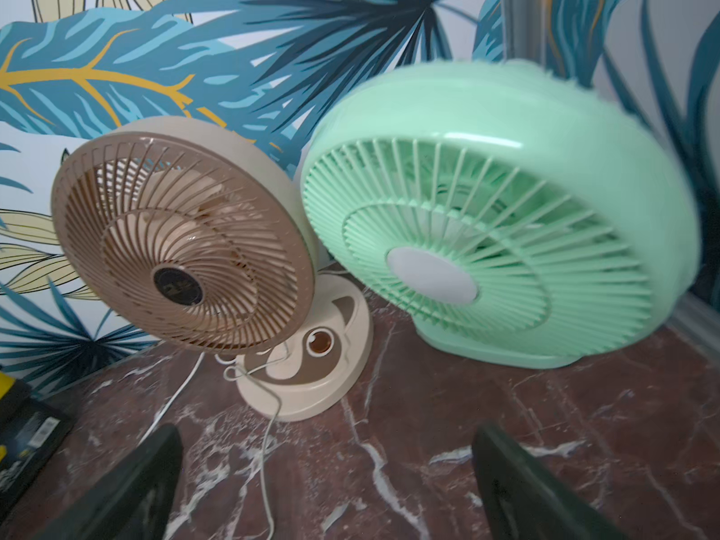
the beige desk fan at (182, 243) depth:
9 in
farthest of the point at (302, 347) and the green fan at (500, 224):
the point at (302, 347)
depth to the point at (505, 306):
8 in
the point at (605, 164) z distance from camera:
4 in
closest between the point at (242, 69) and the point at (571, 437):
the point at (571, 437)
